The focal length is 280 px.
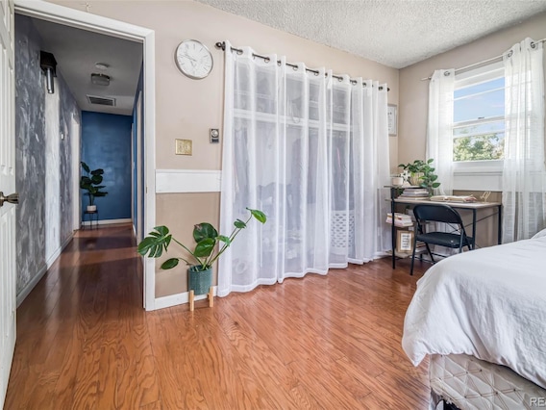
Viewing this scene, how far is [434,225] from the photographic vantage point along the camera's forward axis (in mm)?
3215

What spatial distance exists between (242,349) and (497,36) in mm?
3591

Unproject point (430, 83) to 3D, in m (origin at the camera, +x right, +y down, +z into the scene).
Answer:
(1.84, -1.42, 3.22)

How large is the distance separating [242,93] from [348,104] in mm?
1238

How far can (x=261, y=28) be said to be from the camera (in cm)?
259

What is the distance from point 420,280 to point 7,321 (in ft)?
6.36

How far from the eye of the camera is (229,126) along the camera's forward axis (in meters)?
2.37

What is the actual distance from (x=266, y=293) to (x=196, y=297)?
0.58 meters

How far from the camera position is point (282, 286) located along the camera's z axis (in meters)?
2.61

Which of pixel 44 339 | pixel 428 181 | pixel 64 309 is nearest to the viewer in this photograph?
pixel 44 339

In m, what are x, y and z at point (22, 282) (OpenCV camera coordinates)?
(-2.03, 0.63, 2.39)

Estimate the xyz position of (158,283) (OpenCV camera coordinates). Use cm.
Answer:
(-87, 60, 220)

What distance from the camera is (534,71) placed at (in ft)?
7.81

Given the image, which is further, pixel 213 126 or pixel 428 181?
pixel 428 181

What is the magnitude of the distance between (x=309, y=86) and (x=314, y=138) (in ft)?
1.67

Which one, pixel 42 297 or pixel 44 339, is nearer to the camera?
pixel 44 339

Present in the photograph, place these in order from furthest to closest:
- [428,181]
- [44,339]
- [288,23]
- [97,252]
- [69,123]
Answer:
[69,123], [97,252], [428,181], [288,23], [44,339]

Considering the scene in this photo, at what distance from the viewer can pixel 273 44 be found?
8.75 feet

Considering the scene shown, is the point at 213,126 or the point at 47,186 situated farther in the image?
the point at 47,186

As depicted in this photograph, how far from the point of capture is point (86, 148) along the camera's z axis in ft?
20.0

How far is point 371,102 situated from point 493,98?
1.19 metres

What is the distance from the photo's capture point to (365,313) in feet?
6.76

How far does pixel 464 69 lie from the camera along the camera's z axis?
2.94 m
